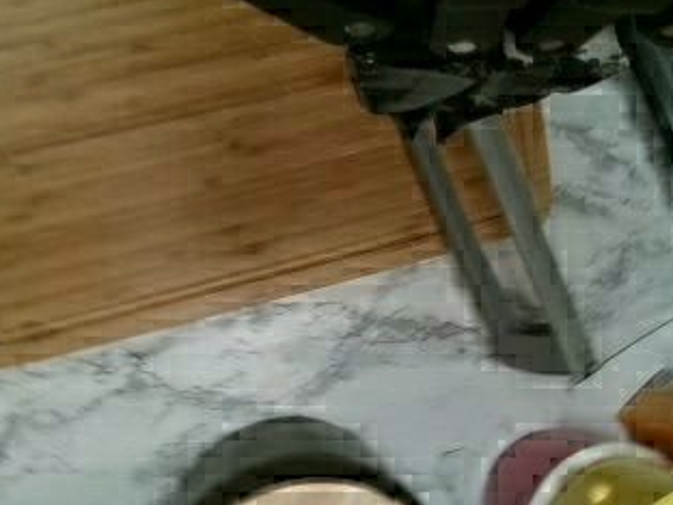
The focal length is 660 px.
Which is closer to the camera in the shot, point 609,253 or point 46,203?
point 46,203

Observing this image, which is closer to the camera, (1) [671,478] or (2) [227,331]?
(1) [671,478]

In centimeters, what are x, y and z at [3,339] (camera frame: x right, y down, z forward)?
(-21.4, 5.6, 42.1)

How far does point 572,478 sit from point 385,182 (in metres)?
0.217

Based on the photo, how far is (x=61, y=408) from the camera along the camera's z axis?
0.436 m

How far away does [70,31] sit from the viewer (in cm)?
44.7

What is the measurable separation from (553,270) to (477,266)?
0.171 feet

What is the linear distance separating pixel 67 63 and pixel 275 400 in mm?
269

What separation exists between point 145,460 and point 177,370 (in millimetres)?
62

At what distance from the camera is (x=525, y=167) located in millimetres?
479

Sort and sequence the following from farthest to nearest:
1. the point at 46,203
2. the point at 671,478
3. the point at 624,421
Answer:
the point at 624,421 > the point at 46,203 > the point at 671,478

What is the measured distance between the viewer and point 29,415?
17.02 inches

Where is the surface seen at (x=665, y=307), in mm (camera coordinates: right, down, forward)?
(242, 40, 502)

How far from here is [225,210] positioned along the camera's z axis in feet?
1.464

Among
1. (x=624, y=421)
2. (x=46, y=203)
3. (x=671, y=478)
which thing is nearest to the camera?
(x=671, y=478)

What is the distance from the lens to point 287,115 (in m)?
0.458

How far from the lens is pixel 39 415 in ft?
1.422

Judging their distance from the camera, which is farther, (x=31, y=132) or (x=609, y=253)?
(x=609, y=253)

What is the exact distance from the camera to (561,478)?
38.9 cm

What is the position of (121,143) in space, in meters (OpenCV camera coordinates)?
(-0.144, -0.073, 0.442)

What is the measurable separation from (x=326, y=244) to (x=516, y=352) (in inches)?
5.59

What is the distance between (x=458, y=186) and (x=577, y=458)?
0.189 meters

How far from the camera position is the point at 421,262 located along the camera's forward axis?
0.480 metres
